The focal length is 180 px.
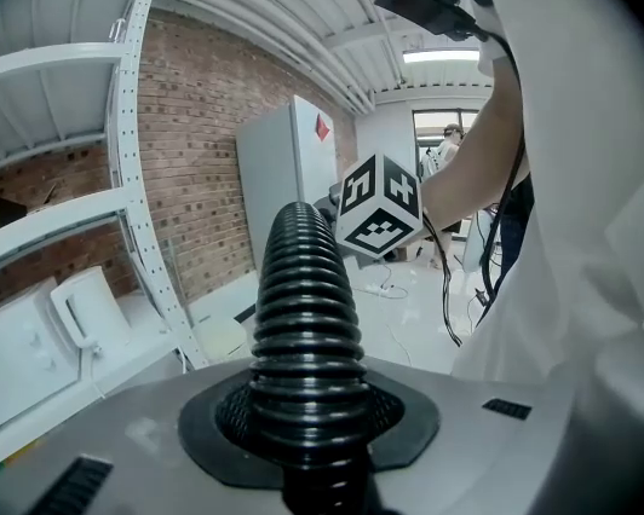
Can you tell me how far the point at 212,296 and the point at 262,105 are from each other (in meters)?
1.727

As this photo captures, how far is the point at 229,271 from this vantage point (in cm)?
134.2

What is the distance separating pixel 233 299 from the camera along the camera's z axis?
1365 millimetres

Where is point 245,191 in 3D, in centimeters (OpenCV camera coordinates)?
(-56.8, -50.2, 126.3)

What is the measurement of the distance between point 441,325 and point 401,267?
3.540 ft

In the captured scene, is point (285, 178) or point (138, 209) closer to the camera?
point (138, 209)

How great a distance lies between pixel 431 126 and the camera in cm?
293.9

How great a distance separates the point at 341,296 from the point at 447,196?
0.222 metres

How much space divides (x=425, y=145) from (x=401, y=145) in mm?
529

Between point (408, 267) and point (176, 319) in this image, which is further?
point (408, 267)

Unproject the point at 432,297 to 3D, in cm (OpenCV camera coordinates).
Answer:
(105.2, 37.3, 159.3)

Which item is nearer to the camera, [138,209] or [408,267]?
[138,209]

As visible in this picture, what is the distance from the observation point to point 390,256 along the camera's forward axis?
276 mm

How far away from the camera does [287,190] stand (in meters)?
1.102

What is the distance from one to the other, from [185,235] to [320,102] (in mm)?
2527

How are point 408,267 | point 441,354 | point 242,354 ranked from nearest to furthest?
point 242,354
point 441,354
point 408,267

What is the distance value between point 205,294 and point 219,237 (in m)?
0.437

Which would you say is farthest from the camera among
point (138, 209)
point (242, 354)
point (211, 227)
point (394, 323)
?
point (394, 323)

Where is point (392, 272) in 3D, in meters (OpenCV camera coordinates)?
(0.852, 0.177, 2.147)

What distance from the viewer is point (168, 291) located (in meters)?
0.409

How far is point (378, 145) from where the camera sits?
3314 mm

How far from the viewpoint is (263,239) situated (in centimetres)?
134.3

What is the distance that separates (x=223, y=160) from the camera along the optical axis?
1.151 metres
